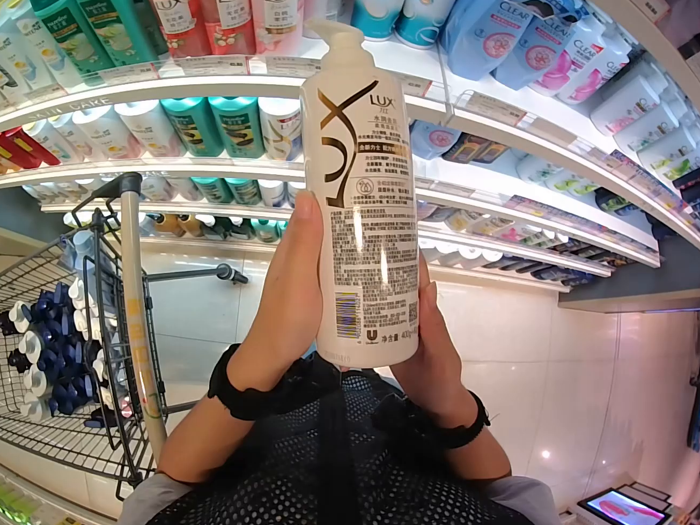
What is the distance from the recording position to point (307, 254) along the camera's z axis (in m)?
0.177

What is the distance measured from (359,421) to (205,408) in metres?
0.176

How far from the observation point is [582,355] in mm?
1627

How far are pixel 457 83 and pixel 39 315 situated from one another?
1079 millimetres

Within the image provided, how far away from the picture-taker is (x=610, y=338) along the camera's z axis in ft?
5.922

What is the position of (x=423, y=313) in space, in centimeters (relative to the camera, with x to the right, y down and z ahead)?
(4.6, 3.1, 19.8)

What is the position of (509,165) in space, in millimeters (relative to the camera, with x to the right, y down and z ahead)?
(430, -264, 785)

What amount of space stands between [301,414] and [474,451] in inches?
7.87

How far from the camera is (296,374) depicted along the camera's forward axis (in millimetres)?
242

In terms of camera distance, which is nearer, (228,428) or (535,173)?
(228,428)

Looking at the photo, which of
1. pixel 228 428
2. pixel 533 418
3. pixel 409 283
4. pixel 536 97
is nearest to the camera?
pixel 409 283

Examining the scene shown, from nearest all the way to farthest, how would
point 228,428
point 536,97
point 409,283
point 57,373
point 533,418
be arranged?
1. point 409,283
2. point 228,428
3. point 536,97
4. point 57,373
5. point 533,418

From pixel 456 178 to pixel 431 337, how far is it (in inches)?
25.15

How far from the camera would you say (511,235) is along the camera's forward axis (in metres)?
1.022

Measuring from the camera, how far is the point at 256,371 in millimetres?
196

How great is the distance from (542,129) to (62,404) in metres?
1.190

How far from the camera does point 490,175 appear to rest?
0.773 m

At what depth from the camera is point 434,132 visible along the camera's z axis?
0.634 meters

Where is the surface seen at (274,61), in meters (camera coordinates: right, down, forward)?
(-0.086, -0.261, 0.360)

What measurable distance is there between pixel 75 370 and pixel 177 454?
0.642 metres

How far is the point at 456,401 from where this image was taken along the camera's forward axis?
0.215 meters

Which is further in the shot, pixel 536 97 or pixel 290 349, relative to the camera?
pixel 536 97
